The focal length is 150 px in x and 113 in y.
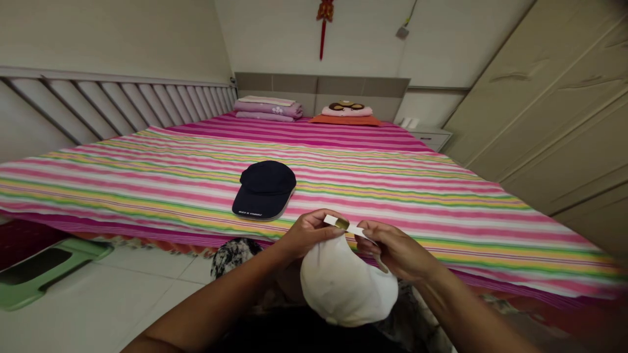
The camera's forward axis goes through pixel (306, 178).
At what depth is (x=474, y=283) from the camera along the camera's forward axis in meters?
0.492

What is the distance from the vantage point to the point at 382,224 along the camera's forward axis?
240 millimetres

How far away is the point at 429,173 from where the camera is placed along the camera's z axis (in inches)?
27.79

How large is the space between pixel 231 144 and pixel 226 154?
0.621 ft

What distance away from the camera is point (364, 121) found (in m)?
1.523

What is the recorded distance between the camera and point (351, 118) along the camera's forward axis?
1.529 m

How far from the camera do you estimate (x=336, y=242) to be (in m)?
0.222

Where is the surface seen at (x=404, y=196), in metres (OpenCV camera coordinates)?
(0.356, 0.087, 0.560)

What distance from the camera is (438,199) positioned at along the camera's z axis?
1.825 ft

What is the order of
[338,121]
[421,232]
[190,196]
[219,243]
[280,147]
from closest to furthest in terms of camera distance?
[421,232] < [190,196] < [219,243] < [280,147] < [338,121]

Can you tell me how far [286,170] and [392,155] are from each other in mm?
714

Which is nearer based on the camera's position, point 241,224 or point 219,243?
point 241,224

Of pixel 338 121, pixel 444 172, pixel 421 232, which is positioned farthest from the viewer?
pixel 338 121

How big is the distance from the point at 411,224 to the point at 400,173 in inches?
12.99

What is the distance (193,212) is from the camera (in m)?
0.469

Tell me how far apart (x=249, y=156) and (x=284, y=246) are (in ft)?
2.212

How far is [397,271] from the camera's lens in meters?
0.213

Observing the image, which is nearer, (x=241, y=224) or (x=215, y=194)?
(x=241, y=224)

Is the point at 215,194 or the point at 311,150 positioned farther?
the point at 311,150

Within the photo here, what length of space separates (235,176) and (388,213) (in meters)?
0.589

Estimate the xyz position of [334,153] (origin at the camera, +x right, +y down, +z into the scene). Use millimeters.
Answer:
(156, -189, 892)

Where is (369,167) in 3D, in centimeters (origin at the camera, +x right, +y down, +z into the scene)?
(29.0, -6.4, 71.9)

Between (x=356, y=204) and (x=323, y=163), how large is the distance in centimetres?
33.6
